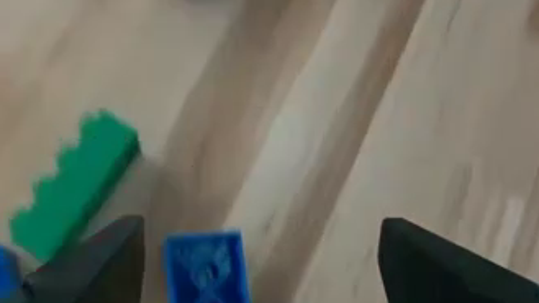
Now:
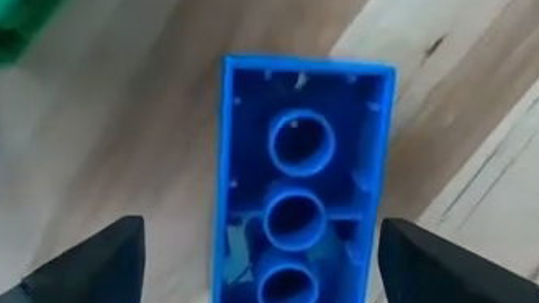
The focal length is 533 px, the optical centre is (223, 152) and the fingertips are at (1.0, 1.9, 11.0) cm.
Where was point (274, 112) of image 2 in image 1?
[192, 260]
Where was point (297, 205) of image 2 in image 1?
out of view
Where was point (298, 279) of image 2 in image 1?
out of view
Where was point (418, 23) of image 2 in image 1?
[257, 216]
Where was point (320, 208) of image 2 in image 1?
out of view
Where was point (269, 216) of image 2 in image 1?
out of view
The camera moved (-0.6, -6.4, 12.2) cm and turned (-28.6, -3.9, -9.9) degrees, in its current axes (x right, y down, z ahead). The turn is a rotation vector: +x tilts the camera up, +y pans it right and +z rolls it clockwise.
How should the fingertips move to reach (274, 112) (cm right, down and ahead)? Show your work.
Same point in image 1: (192, 260)
Lens distortion: small
Corrected for the turn = (192, 260) rotated by (28.6, 3.9, 9.9) degrees = (234, -15)
Disparity in y = -15 - 112 = -127 px
Pixels from centre = -15 - 152 = -167 px
Depth = (focal length * move down - pixels from centre * move ahead) / disparity = (533 * (-6.4) - (-167) * 12.2) / (-127) = (-3411.2 - (-2037.4)) / (-127) = -1373.8 / (-127) = 10.8 cm
Right of the camera = (x - centre x) * depth / focal length = (274 - 223) * 10.8 / 533 = 1.0 cm
Down from the camera = (y - centre y) * depth / focal length = (112 - 152) * 10.8 / 533 = -0.8 cm
From the fingertips = (right, down, depth) - fingertips = (1.0, -0.8, 10.8) - (1.0, 1.9, 11.0) = (0.0, -2.7, -0.2) cm
Would closing now pinch that exact spot? no
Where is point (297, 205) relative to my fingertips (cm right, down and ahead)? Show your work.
Same point in image 1: out of view, so can't triangulate
Depth by eye ~ 11.4 cm
Right of the camera = (x - centre x) * depth / focal length = (297 - 223) * 11.4 / 533 = 1.6 cm
Down from the camera = (y - centre y) * depth / focal length = (205 - 152) * 11.4 / 533 = 1.1 cm
From the fingertips = (right, down, depth) - fingertips = (1.6, 1.1, 11.4) - (1.0, 1.9, 11.0) = (0.6, -0.8, 0.4) cm
Would closing now pinch that exact spot? maybe
